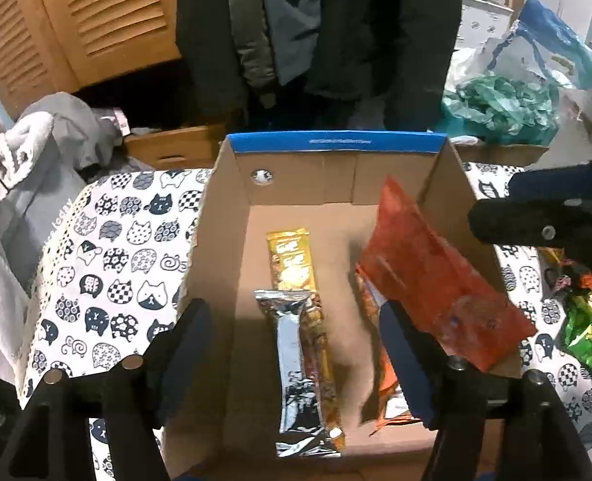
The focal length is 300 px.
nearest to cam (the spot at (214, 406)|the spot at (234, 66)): spot at (214, 406)
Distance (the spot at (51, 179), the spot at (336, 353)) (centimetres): 46
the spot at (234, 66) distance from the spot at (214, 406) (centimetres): 54
